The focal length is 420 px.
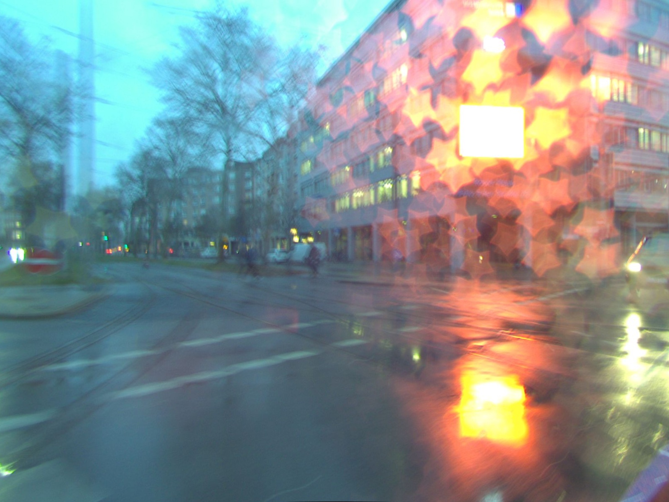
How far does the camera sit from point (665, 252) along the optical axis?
12313mm

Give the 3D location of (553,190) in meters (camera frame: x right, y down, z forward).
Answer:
(15.41, -4.09, 28.90)

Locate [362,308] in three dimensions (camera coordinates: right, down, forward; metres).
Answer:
(0.70, 1.38, 10.34)

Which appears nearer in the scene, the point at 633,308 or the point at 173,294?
the point at 633,308

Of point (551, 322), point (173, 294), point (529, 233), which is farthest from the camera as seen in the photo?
point (529, 233)

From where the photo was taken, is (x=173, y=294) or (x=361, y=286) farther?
(x=361, y=286)

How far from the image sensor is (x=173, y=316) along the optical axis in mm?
9291

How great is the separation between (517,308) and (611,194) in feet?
73.0

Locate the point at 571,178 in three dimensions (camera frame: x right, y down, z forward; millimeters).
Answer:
(18164, -5383, 31558)

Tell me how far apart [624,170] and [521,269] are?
13326mm

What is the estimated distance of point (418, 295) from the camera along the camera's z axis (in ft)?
43.2

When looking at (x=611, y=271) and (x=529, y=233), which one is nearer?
(x=611, y=271)

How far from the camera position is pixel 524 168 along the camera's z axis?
93.4 ft

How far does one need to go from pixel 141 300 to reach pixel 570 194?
31.2 metres

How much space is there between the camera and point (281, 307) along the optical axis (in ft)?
35.1

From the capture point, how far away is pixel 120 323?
854 cm

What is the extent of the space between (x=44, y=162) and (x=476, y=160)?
103 ft

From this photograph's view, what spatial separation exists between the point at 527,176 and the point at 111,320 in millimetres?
28966

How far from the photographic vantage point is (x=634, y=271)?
12.8 meters

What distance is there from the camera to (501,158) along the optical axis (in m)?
29.6

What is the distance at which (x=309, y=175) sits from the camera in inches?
2319

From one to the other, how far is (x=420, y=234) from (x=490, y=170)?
9.85 meters

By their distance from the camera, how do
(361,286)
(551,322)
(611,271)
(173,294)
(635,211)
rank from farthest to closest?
(635,211)
(611,271)
(361,286)
(173,294)
(551,322)
